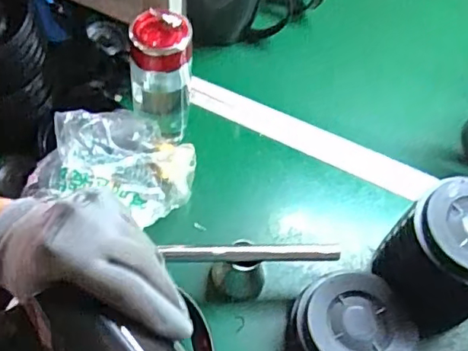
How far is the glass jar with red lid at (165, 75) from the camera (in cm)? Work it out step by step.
Opposite edges: (164, 9), (164, 137)
True span ≈ 15.0 cm
Span in the image = 137 − 9 = 128 px
Focal length ≈ 550 px
Distance from the camera = focal length × true span ÷ span in the image = 550 × 15.0 ÷ 128 = 64.5 cm
